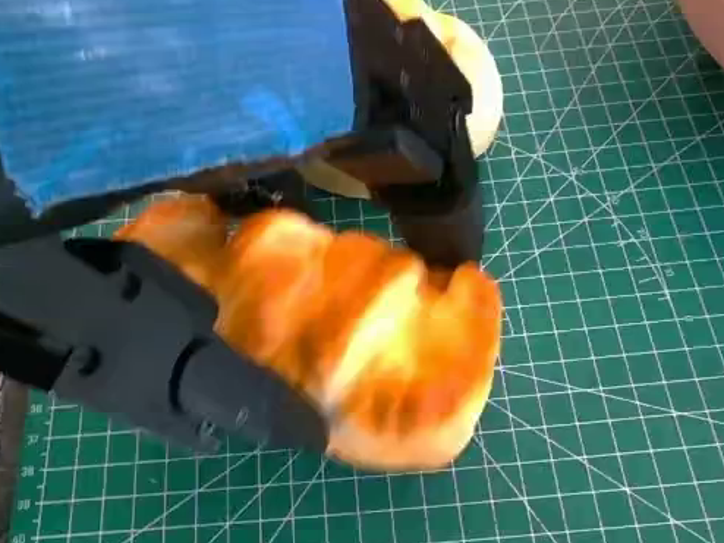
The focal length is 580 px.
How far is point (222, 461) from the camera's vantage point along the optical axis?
173mm

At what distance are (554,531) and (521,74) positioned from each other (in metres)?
0.166

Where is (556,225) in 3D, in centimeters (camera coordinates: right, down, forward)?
(6.7, -1.6, 20.2)

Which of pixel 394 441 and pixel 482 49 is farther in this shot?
pixel 482 49

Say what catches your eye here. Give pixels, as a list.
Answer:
- long golden loaf (362,336)

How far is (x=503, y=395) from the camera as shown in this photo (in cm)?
17.8

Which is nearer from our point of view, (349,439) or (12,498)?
(349,439)

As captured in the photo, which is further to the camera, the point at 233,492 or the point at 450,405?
the point at 233,492

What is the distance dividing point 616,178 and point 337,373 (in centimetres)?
13.7

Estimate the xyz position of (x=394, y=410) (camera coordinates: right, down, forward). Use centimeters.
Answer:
(0.7, 3.1, 13.0)

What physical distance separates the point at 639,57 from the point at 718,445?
0.148 meters

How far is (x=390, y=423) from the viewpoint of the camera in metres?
0.129

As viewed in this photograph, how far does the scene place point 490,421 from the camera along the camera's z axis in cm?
17.5

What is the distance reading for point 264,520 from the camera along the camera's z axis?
16.6 centimetres

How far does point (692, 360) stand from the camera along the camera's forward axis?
180mm

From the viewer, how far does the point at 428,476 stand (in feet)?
0.555

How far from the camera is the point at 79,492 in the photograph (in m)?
0.171
